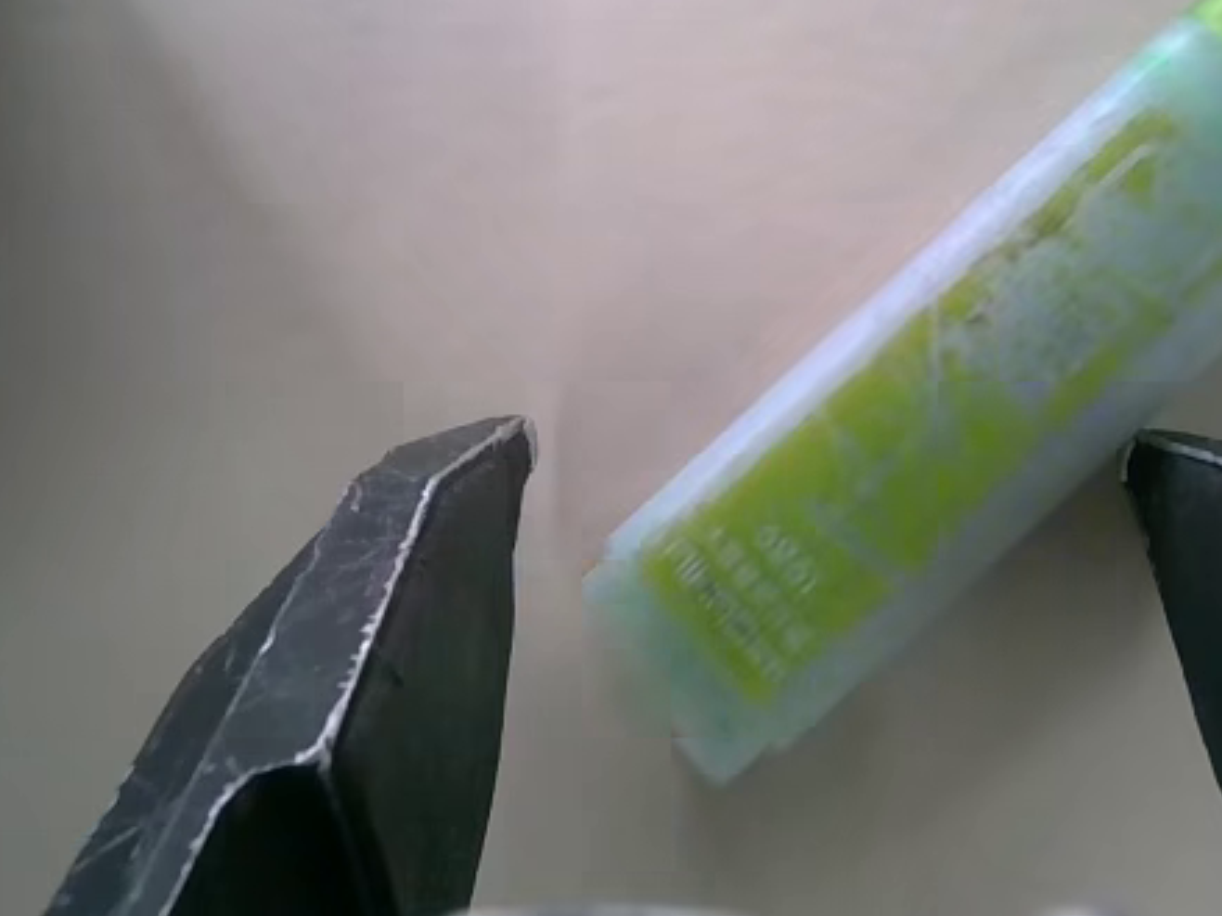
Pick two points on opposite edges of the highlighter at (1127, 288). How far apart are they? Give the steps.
Physical size ≈ 2.2 cm
Edge pixels: (1019, 168), (1198, 366)
Apparent size = √((1198 - 1019)² + (366 - 168)²) = 267 px
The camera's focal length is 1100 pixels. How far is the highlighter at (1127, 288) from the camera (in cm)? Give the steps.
Distance from the camera = focal length × physical size / apparent size = 1100 × 2.2 / 267 = 9.1 cm
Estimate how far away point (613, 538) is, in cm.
9.7
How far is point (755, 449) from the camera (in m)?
0.093
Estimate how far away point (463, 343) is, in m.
0.113
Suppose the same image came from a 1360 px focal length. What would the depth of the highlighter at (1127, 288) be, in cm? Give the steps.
Distance from the camera = focal length × physical size / apparent size = 1360 × 2.2 / 267 = 11.2 cm
